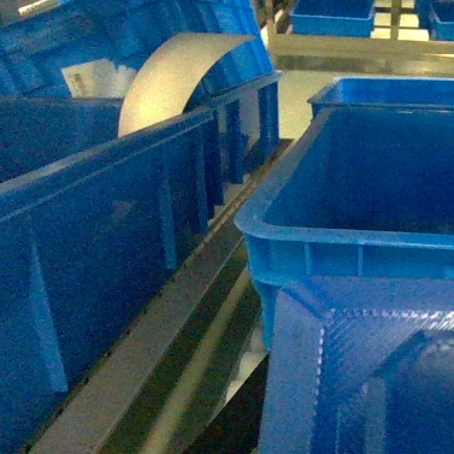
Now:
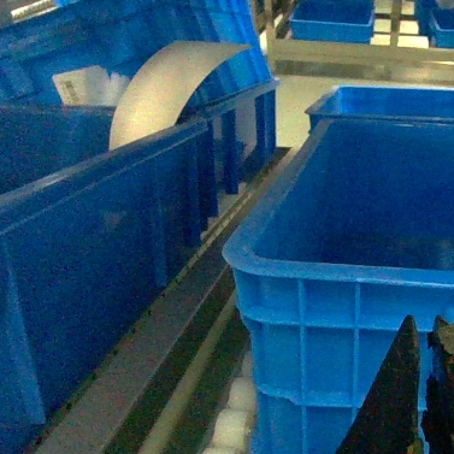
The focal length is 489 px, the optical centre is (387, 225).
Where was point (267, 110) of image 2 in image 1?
[270, 102]
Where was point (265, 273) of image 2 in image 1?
[275, 238]
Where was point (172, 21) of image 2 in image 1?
[177, 13]
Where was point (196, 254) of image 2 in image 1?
[203, 241]
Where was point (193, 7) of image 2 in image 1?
[196, 0]
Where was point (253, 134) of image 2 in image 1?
[256, 126]
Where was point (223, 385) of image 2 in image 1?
[233, 361]
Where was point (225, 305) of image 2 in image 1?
[234, 284]
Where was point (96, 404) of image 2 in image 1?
[114, 374]
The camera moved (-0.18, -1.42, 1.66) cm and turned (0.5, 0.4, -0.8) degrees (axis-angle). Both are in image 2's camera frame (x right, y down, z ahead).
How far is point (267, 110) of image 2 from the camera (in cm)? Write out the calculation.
Same point in image 1: (270, 102)
Lens distortion: small
Corrected for the turn = (270, 102) rotated by (-0.5, -0.4, 0.8) degrees = (268, 105)
Disparity in y = 105 - 110 = -5 px, too small to triangulate
Depth ≈ 98.4 cm
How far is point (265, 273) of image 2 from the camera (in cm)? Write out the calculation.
Same point in image 1: (275, 238)
Lens distortion: small
Corrected for the turn = (275, 238) rotated by (-0.5, -0.4, 0.8) degrees = (271, 241)
Disparity in y = 241 - 273 = -32 px
Pixels from centre = 241 - 225 = 16 px
Depth = (focal length × move down - pixels from centre × move ahead) / disparity = (489 × (-1.42) - 16 × 1.66) / (-32) = (-694.38 - 26.56) / (-32) = -720.94 / (-32) = 22.5 cm
